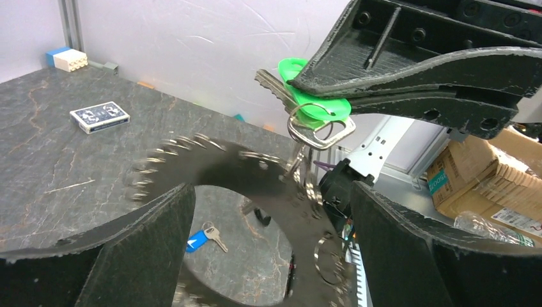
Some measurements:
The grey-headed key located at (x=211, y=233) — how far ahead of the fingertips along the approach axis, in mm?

112

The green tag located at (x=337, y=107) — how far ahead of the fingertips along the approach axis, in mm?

6

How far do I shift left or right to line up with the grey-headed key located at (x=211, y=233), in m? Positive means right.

-0.104

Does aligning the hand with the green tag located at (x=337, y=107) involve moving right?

yes

